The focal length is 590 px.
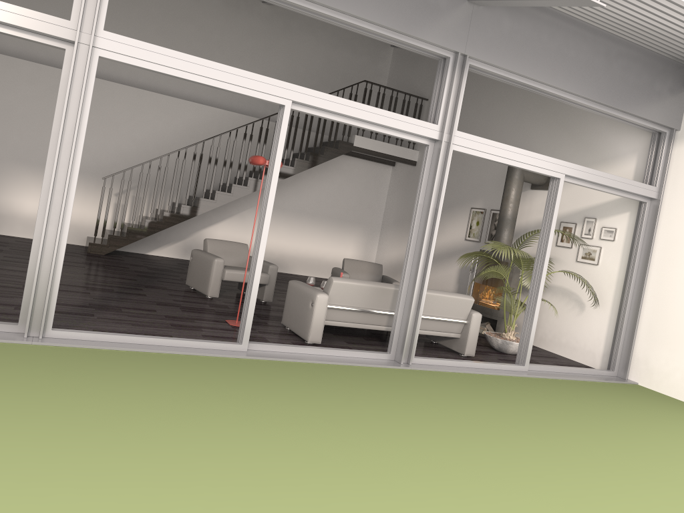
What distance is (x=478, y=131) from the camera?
10593 millimetres

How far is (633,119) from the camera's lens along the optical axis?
22.3 ft

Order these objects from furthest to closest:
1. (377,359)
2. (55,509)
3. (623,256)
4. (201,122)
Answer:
(201,122)
(623,256)
(377,359)
(55,509)

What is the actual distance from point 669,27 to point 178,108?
8.38 m

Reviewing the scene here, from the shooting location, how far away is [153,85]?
11.9 meters

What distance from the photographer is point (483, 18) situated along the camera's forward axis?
18.8 ft

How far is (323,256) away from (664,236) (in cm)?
711

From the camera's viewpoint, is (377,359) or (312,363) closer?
(312,363)

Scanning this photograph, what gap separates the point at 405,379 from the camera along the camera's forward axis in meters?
5.26

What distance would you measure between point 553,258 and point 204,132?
679cm

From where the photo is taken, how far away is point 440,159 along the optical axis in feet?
18.7

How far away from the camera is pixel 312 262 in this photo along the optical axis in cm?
1263

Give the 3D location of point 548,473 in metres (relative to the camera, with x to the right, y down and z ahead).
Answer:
(1.25, 1.45, 3.58)

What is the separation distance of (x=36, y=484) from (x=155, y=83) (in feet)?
34.8

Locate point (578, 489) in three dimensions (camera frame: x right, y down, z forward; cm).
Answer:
(136, 148, 341)

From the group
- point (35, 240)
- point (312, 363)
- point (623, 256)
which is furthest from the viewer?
point (623, 256)

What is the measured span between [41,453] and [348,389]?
2.39m

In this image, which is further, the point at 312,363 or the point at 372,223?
the point at 372,223

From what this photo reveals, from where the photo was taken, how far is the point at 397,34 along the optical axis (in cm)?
543

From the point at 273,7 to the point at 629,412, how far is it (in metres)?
10.6

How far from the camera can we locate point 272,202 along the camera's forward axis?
200 inches

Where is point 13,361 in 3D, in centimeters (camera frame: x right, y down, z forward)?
(-214, 83, 385)

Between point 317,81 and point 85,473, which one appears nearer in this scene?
point 85,473
